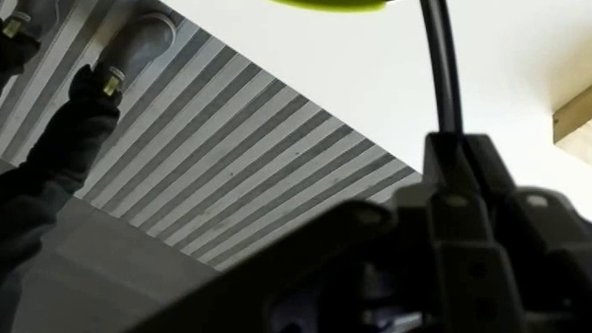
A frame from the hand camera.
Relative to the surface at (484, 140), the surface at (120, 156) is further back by 189.5 cm.
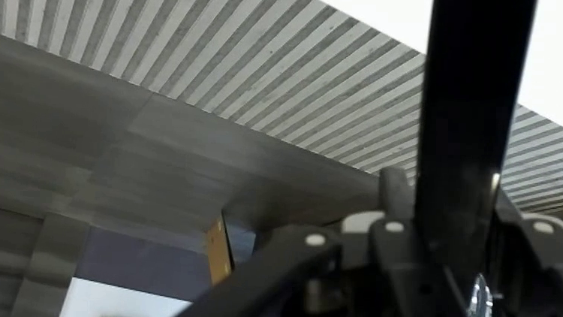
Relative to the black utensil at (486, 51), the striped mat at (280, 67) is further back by 179.2 cm.
